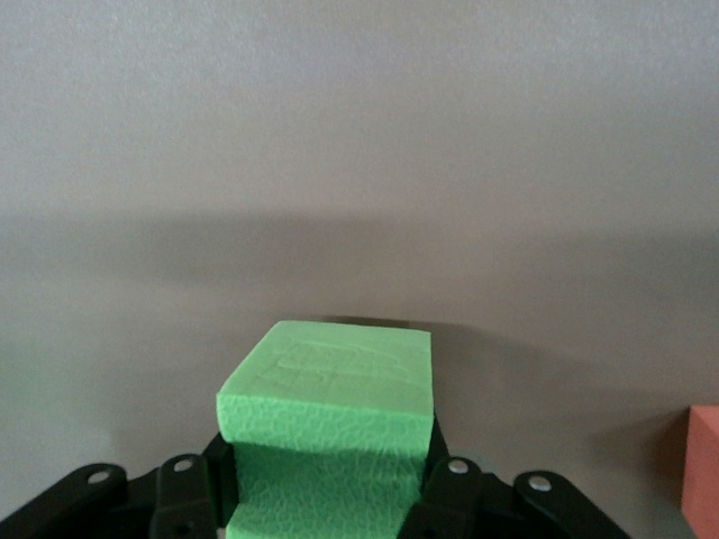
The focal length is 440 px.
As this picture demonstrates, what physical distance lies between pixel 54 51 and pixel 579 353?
25.3 cm

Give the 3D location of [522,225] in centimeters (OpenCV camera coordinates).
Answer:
(6.3, -1.9, 17.2)

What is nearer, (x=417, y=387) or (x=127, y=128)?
(x=417, y=387)

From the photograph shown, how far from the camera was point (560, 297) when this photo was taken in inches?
7.02

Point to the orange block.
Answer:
(702, 469)

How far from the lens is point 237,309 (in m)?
0.20

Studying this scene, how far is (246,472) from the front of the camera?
125mm

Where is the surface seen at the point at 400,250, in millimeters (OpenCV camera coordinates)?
(16, -10, 182)

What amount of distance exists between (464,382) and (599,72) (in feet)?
0.44

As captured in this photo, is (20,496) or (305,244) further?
(20,496)

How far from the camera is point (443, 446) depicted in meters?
0.13

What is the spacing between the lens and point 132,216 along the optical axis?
0.643 ft

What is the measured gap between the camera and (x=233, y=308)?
20.2 cm

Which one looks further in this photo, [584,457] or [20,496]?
[20,496]

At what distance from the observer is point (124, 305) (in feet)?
0.69

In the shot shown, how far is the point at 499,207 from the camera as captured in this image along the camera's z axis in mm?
171

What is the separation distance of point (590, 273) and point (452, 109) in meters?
0.09

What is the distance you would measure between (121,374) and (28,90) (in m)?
0.14
